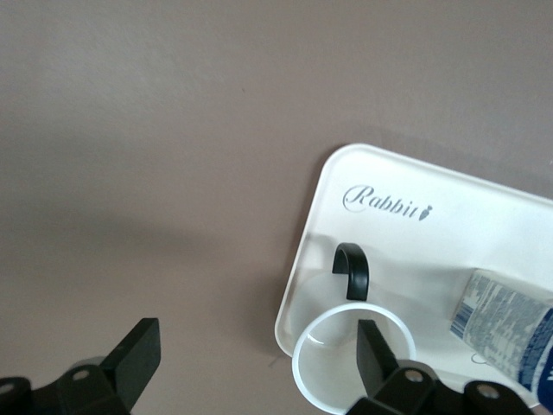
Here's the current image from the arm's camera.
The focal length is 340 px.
Input: For the handle located at 350,259 to stay on its side of the gripper but get farther away, must it move left or right in the camera's view?
Output: right
Input: Quick one, camera's view: which side of the white cup located at 327,376 is farther from the gripper, right or left?
Output: right
